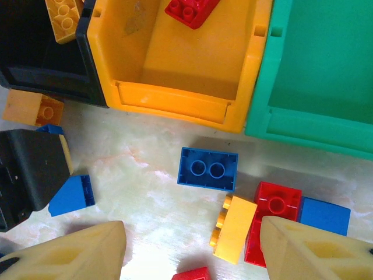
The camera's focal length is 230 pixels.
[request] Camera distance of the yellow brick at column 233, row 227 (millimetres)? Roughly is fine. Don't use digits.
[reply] one hundred seventy-two millimetres
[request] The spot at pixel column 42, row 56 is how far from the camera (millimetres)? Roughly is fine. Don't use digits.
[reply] two hundred fifty-two millimetres
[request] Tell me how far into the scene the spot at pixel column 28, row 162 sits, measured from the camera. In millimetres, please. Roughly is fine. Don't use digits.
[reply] one hundred fifty-three millimetres
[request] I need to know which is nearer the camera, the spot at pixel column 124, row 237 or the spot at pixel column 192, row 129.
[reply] the spot at pixel column 124, row 237
